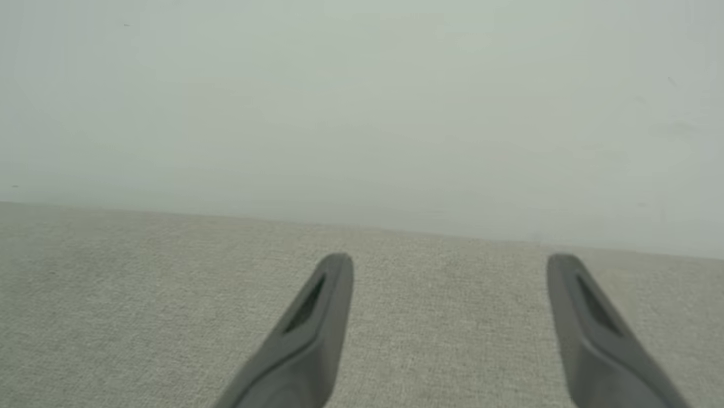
I'd like the distance from the camera to the point at x=50, y=214. (in inches) Roughly is fine. Don't use digits. Twenty-two inches
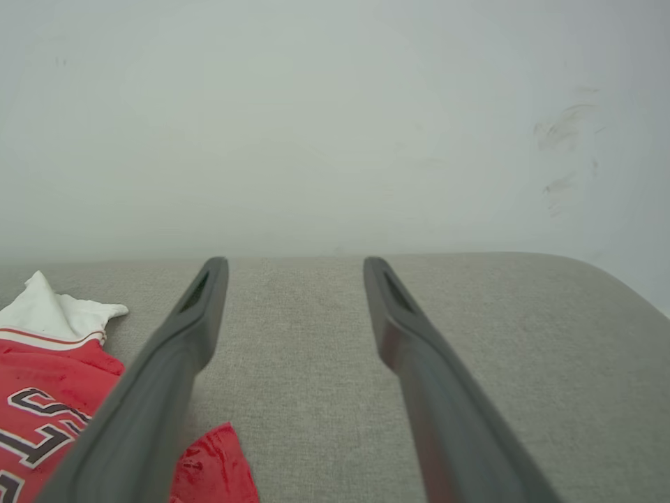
I'd like the distance from the camera to the point at x=151, y=221. (in inches) Roughly is fine. Don't use digits. Twenty-three inches
